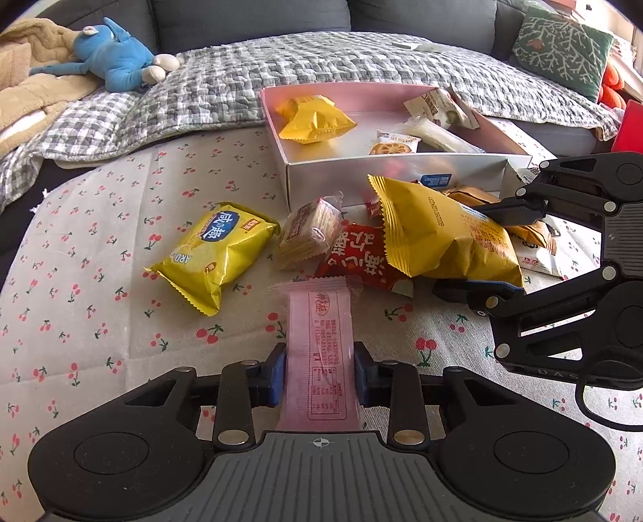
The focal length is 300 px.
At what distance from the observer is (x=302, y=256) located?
19.0 cm

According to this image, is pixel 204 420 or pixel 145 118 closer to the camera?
pixel 204 420

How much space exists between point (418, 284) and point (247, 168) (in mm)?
205

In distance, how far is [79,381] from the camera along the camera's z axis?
0.144 metres

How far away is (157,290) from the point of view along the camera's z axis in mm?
193

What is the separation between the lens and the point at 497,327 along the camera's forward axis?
0.121 metres

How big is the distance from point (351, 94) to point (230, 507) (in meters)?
0.409

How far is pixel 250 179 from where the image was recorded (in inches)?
10.75

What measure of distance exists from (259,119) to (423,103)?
0.687 feet

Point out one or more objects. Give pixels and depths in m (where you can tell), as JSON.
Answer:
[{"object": "pink snack bar", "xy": [319, 329], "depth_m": 0.140}, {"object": "clear wafer pack", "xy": [309, 233]}, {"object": "checked quilt", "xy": [281, 56], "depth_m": 0.394}, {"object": "pink-lined box", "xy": [361, 169]}, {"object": "blue plush toy", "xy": [112, 56]}, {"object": "red pack", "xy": [361, 257], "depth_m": 0.176}]

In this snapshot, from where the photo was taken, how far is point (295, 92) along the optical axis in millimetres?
316

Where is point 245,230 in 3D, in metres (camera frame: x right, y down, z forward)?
(-0.051, -0.031, 0.194)

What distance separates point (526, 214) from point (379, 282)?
0.104 meters

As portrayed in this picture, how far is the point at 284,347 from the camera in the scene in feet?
0.443

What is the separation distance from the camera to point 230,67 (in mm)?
358

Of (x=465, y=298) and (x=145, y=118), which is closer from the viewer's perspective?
(x=465, y=298)

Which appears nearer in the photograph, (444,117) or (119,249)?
(119,249)

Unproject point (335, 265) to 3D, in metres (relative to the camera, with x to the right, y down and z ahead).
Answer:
(0.008, -0.007, 0.179)
